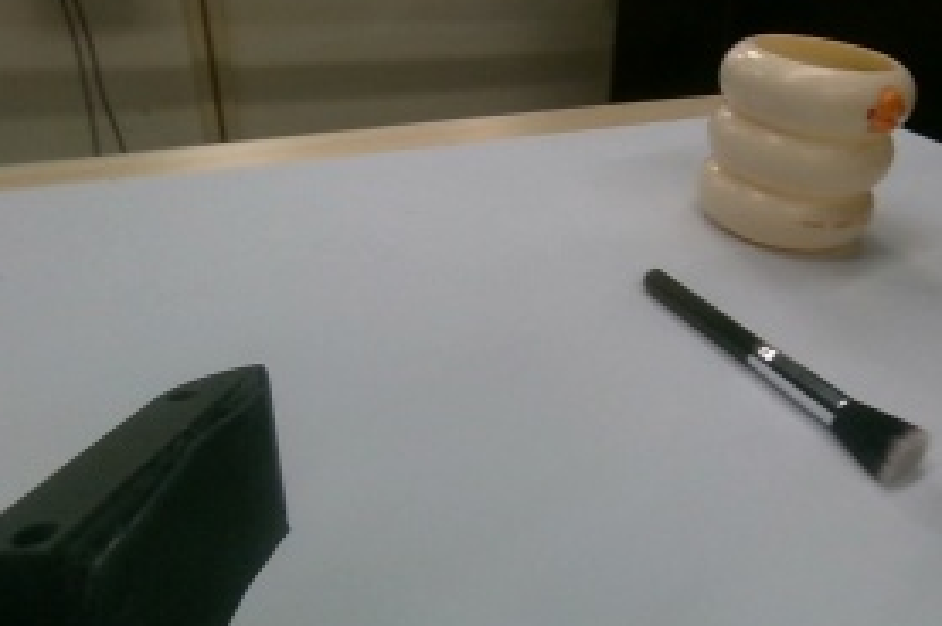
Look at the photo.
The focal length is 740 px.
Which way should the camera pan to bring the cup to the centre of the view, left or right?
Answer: right
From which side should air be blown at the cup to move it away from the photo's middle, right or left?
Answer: left
